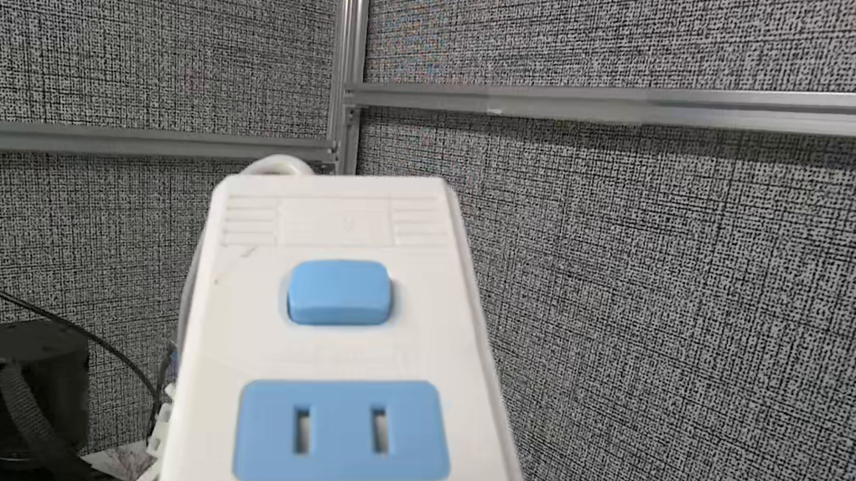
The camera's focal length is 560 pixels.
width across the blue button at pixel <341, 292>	12 millimeters
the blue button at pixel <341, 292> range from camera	111 millimeters
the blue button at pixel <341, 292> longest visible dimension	20 millimeters
